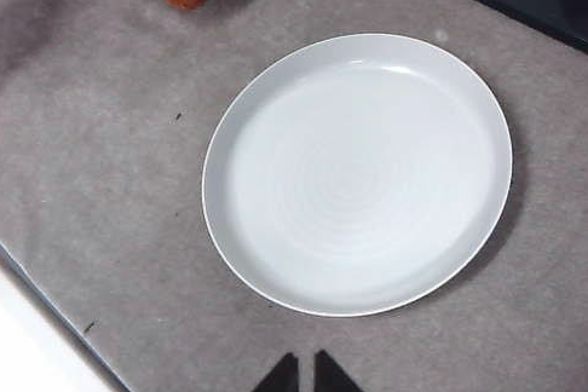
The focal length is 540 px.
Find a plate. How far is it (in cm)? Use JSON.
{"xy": [357, 171], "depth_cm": 33.8}
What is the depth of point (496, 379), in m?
0.280
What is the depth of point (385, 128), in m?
0.343
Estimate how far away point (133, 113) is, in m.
0.405
